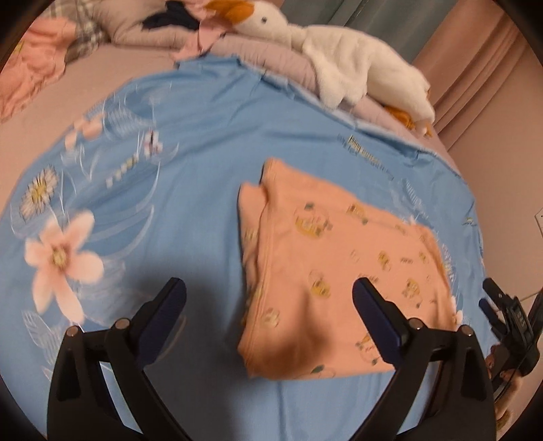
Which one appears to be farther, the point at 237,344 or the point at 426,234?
the point at 426,234

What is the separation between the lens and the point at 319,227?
227 mm

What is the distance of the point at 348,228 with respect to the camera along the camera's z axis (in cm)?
24.9

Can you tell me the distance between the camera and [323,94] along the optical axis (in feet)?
1.348

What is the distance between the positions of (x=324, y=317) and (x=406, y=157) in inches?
21.25

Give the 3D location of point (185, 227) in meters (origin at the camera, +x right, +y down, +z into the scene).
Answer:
(-0.078, 0.005, 0.176)

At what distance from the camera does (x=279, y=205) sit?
0.703 ft

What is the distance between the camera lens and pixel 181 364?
0.117 metres

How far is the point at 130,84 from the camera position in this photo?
23.9 cm

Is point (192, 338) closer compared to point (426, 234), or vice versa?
point (192, 338)

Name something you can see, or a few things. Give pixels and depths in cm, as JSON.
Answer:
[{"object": "white plush goose", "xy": [339, 57], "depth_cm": 39.5}, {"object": "folded orange garment", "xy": [339, 268], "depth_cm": 21.0}, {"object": "blue floral sheet", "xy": [190, 142], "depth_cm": 21.7}, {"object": "folded lilac quilt", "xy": [272, 57], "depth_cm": 39.1}]

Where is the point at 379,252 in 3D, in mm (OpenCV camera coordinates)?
(143, 41, 250)

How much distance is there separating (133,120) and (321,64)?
1.450ft

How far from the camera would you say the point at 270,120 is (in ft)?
0.995

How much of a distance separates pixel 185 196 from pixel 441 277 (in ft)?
1.380

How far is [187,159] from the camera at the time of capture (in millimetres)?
209

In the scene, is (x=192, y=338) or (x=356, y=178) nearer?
(x=192, y=338)

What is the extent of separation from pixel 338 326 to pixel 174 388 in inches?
5.87
